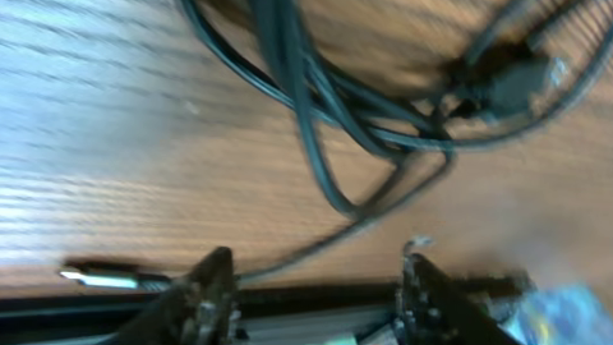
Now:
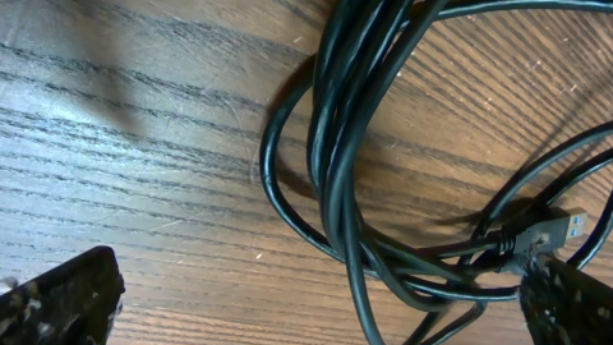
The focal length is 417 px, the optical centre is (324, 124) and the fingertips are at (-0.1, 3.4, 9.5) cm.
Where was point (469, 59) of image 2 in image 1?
out of view
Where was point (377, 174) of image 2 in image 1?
[336, 2]
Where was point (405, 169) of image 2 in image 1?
out of view
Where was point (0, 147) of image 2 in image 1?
out of view
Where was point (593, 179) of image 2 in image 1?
[584, 23]
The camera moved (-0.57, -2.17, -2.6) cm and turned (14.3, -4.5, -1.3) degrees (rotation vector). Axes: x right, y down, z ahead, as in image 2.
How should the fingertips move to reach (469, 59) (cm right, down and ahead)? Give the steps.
In image 1: out of view, so can't triangulate
Depth ~ 12.6 cm
Right of the camera = (x - centre x) * depth / focal length = (469 - 324) * 12.6 / 417 = 4.4 cm
Down from the camera = (y - centre y) * depth / focal length = (59 - 124) * 12.6 / 417 = -2.0 cm
Offset = (right, down, depth) - fingertips = (4.4, -2.0, 12.6) - (-0.1, 3.4, 9.5) = (4.5, -5.4, 3.1) cm
Between the fingers? no
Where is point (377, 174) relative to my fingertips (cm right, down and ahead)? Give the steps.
In image 1: (336, 2)
Lens distortion: small
With the camera's turn undone = (336, 2) rotated by (-14.3, 4.5, 1.3) degrees = (369, 110)
Parallax in y = 110 - 174 = -64 px
Pixels from centre = 110 - 124 = -14 px
Depth = (focal length * move down - pixels from centre * move ahead) / parallax = (417 * (-2.17) - (-14) * (-2.6)) / (-64) = (-904.89 - 36.4) / (-64) = -941.29 / (-64) = 14.7 cm
Right of the camera = (x - centre x) * depth / focal length = (377 - 324) * 14.7 / 417 = 1.9 cm
Down from the camera = (y - centre y) * depth / focal length = (174 - 124) * 14.7 / 417 = 1.8 cm
Offset = (right, down, depth) - fingertips = (1.9, 1.8, 14.7) - (-0.1, 3.4, 9.5) = (2.0, -1.6, 5.2) cm
Between the fingers? no
